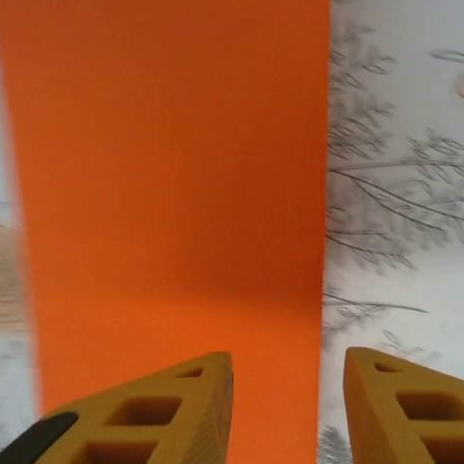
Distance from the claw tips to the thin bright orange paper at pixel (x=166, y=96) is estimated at 8.8 centimetres.
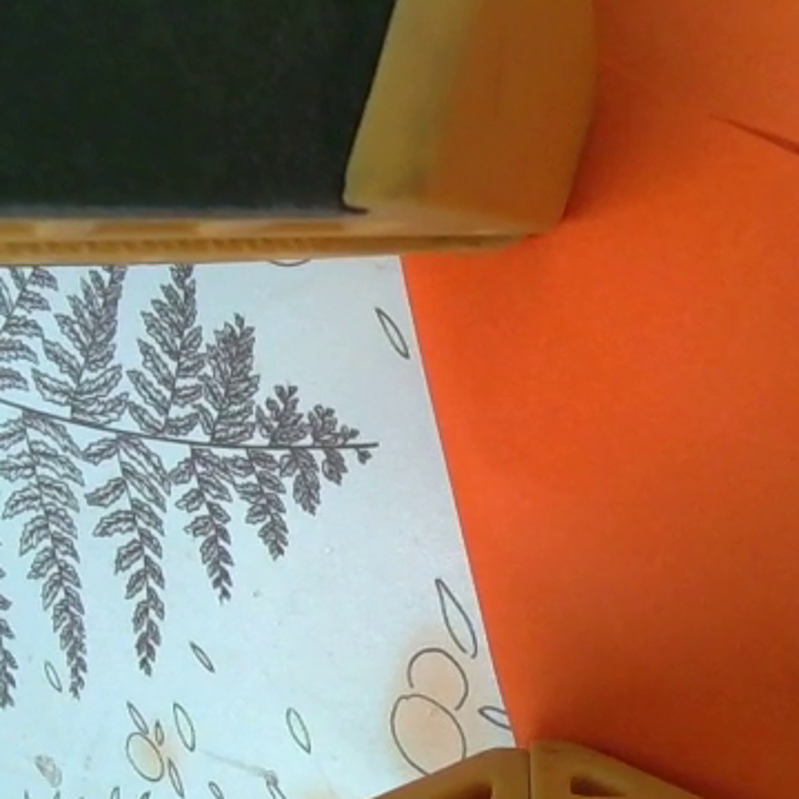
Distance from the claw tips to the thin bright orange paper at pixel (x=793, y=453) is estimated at 4.6 centimetres.
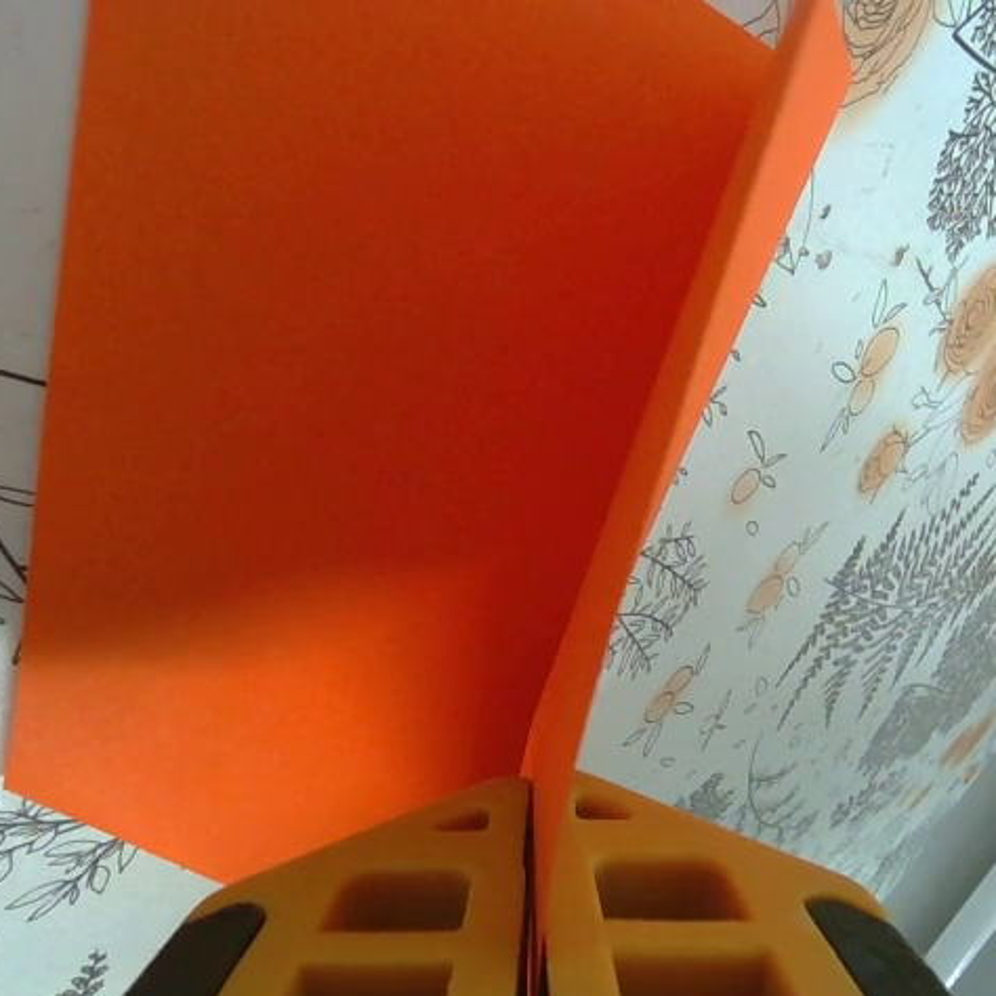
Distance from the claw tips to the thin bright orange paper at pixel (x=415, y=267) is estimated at 6.1 centimetres.
